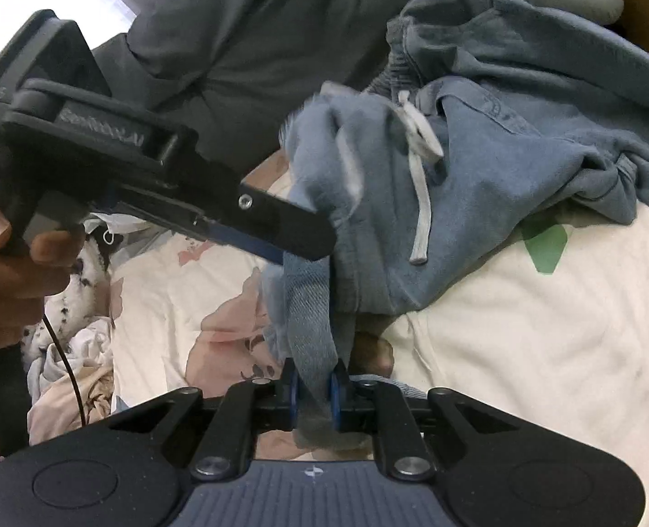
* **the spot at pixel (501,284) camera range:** 22.3 centimeters.
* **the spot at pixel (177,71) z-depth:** 47.9 centimeters.
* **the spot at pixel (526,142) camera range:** 22.2 centimeters.
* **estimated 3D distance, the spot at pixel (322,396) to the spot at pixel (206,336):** 27.5 centimeters.
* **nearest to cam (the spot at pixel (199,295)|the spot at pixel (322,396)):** The spot at pixel (322,396).
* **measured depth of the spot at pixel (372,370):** 23.2 centimeters.
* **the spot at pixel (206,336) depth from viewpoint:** 35.5 centimeters.
